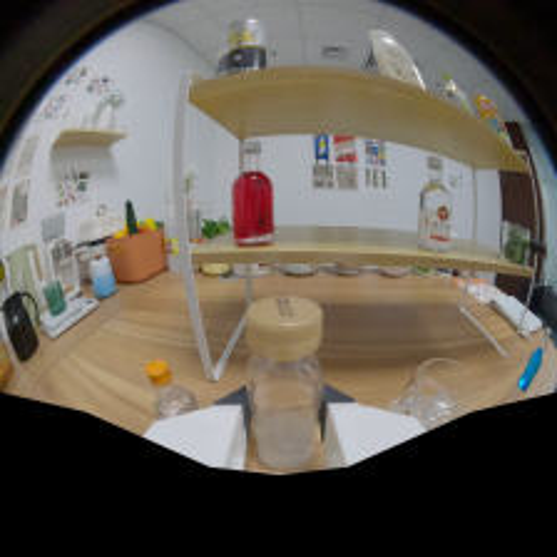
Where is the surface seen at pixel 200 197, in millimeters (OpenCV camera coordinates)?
(-665, -699, 1668)

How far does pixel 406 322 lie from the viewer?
0.346m

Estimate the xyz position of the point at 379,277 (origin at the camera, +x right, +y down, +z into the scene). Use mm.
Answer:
(289, -8, 580)

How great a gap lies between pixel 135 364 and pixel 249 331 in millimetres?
271

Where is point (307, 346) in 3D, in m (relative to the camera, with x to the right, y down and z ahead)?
(0.012, 0.029, 0.090)

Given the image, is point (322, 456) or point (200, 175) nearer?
point (322, 456)

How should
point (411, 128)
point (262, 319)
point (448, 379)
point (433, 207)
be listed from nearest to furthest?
point (262, 319)
point (448, 379)
point (433, 207)
point (411, 128)

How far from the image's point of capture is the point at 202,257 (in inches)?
7.12

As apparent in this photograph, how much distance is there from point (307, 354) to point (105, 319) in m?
0.481

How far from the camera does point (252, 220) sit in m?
0.182

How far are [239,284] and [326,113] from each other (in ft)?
1.433

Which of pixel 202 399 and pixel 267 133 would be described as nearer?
pixel 202 399

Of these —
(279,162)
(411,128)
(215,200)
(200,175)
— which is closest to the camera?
(411,128)

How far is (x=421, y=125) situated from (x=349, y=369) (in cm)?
33.7

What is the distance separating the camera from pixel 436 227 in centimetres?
16.0

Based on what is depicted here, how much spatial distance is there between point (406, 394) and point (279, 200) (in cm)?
196.2

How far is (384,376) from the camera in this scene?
0.758 ft

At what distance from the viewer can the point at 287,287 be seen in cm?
52.8

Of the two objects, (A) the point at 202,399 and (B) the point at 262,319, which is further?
(A) the point at 202,399

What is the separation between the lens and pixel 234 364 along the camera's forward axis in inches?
10.64

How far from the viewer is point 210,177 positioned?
1.793 meters

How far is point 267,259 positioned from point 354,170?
1.962 metres

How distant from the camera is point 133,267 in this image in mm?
548
